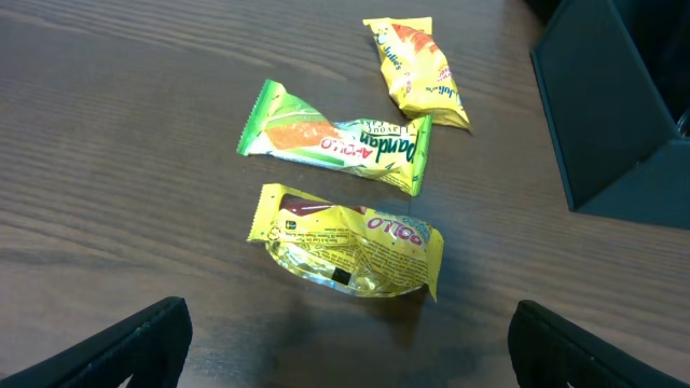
**Question:** How far does the crinkled yellow snack packet @ 364,251 sit from the gripper fingertips, in centimeters? No need to be exact.
**Answer:** 9 centimetres.

